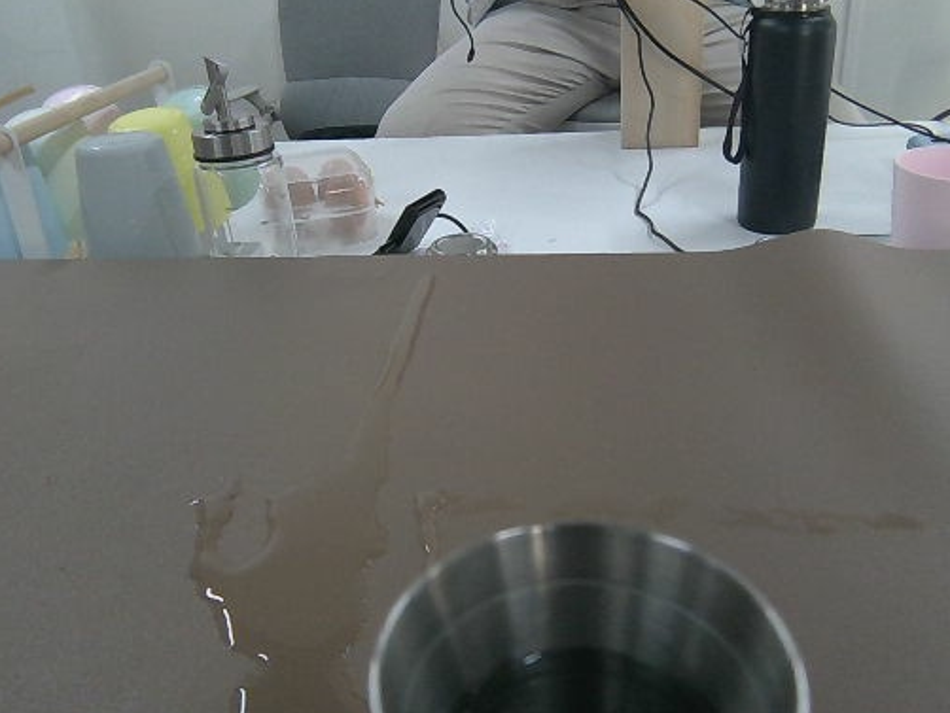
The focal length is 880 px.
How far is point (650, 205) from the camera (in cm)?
89.0
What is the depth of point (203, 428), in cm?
36.8
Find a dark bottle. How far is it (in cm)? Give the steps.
Pixel: (791, 33)
Edge pixels: (745, 91), (828, 98)
Size in pixels = sqrt((828 - 745)**2 + (98 - 91)**2) = 83 px
Physical size ~ 6.9 cm
Distance from the camera = focal length * physical size / size in pixels = 880 * 6.9 / 83 = 73.2 cm
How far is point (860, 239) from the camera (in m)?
0.482
